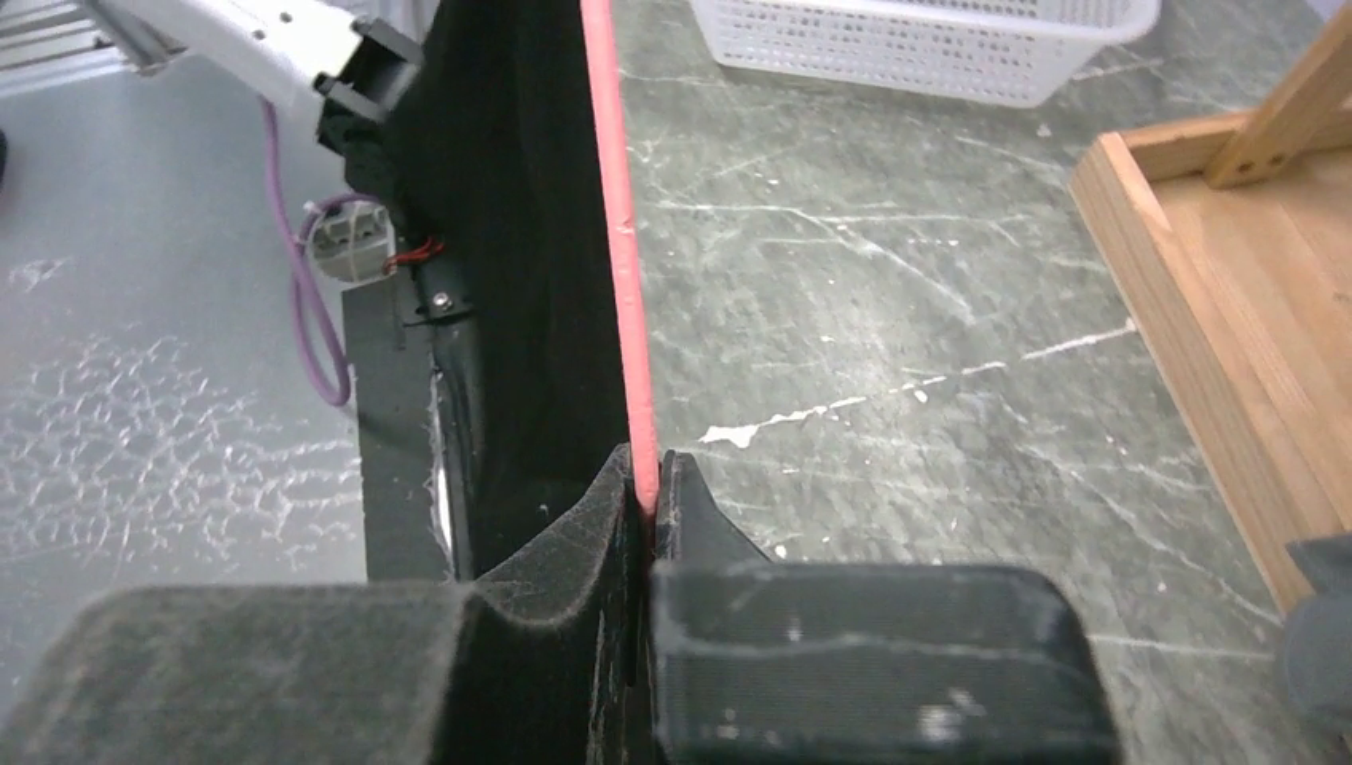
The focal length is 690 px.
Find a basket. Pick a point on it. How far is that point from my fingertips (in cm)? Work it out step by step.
Where the fingertips would meet: at (661, 466), depth ≈ 14.9 cm
Basket: at (992, 51), depth ≈ 48.5 cm
Forward = object depth − fingertip depth = 48.5 − 14.9 = 33.6 cm
Right of the fingertips ≈ 22.1 cm
Down from the fingertips ≈ -25.0 cm
Straight-line distance = √(forward² + right² + down²) = √(33.6² + 22.1² + (-25.0)²) = 47.4 cm
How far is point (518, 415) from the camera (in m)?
0.48
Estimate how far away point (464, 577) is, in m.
0.43
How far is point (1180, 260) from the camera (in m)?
0.44
